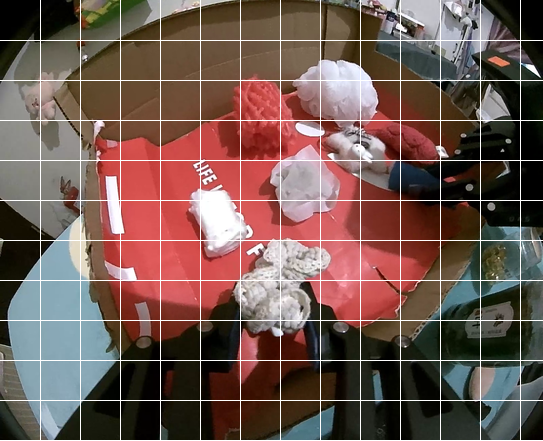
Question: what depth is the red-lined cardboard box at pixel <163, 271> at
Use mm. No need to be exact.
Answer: 115 millimeters.

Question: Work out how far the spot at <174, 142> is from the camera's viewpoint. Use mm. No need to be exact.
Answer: 192 millimeters.

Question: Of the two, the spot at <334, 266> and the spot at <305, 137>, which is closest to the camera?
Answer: The spot at <334, 266>.

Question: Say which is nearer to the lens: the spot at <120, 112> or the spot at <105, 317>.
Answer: The spot at <105, 317>.

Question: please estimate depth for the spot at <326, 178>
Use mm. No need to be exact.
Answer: 150 millimeters.

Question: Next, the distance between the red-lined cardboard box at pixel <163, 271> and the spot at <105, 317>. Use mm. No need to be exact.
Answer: 53 millimeters.

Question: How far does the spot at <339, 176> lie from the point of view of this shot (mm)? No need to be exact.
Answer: 166 millimeters.

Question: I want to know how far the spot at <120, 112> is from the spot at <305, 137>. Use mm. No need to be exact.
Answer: 183 millimeters.

